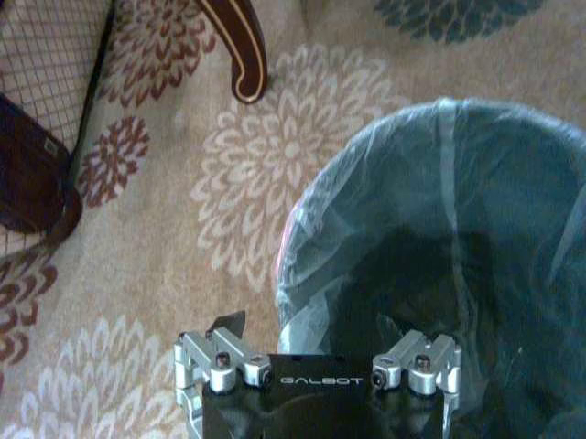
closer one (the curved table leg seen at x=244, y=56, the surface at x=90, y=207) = curved table leg seen at x=244, y=56
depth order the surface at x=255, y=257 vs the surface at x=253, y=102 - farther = surface at x=253, y=102
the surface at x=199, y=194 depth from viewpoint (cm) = 61.3
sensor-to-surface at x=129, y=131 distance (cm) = 77.8
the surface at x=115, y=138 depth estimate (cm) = 78.4
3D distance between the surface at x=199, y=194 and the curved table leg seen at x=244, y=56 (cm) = 22.6
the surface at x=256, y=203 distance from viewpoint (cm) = 55.6
